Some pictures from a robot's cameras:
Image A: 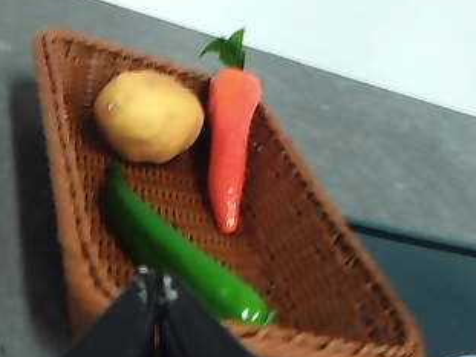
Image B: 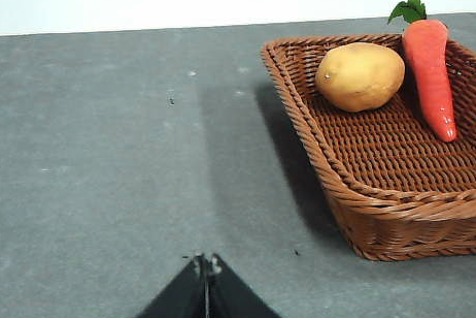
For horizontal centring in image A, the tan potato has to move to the right.
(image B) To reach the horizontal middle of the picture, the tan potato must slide left.
